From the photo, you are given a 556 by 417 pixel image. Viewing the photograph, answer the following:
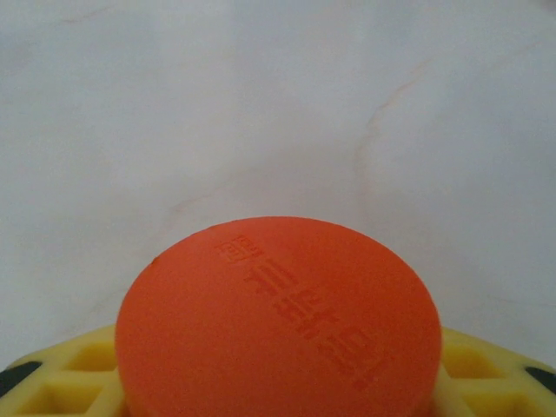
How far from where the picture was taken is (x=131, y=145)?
20.5 cm

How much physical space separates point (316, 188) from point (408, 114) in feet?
0.327

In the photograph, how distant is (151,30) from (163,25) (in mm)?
12

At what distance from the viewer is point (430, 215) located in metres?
0.195

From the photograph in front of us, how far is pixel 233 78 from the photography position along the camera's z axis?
24.7 cm

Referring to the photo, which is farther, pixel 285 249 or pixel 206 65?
pixel 206 65

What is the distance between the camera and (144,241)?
17.1 centimetres

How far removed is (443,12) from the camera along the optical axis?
0.327m

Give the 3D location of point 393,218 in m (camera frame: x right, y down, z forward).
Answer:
(0.066, 0.006, 0.191)

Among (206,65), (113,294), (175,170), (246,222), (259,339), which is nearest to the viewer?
(259,339)

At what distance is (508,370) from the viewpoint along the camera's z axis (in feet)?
0.202

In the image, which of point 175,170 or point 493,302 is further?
point 175,170

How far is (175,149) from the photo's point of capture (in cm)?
20.6

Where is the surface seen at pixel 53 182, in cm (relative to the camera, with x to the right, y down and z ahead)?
(-12.2, -1.4, 18.6)

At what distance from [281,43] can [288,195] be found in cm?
15.1

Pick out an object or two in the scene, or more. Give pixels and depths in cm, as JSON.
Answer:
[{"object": "orange bottle", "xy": [278, 322], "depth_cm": 5.7}]

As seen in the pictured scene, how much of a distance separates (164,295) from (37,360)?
26 millimetres

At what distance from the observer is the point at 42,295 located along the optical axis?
15.3cm
